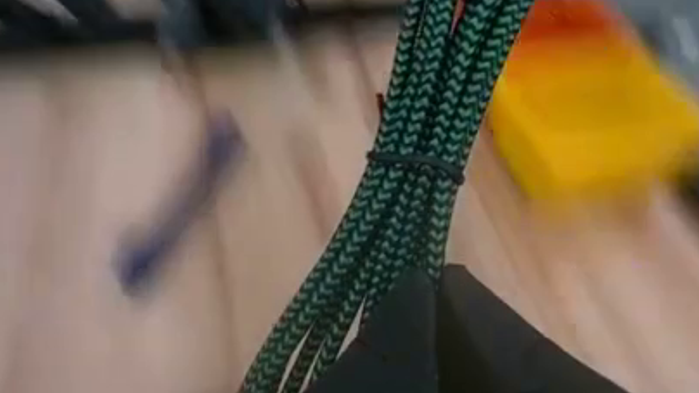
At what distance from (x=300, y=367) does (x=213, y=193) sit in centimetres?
35.1

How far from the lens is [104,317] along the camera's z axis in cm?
37.7

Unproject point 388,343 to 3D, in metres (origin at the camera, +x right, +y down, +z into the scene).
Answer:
(0.005, 0.019, 0.073)

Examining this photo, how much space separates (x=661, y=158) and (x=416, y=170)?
1.218 ft

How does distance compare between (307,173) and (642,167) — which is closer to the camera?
(642,167)

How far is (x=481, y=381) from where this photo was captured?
0.229 feet

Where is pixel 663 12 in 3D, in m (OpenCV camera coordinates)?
(1.364, -0.795, 2.350)

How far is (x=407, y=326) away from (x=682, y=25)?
2724mm

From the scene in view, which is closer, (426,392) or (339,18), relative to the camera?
(426,392)

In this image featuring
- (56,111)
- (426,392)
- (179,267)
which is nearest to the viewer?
(426,392)

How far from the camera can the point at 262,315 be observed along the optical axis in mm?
383

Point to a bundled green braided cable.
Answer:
(409, 156)

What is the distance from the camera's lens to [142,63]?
0.559m

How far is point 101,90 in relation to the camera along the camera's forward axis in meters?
0.528

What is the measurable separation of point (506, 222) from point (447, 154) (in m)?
0.347

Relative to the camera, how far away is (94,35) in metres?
0.545

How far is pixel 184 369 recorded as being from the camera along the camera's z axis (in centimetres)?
35.6

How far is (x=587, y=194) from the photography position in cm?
43.1
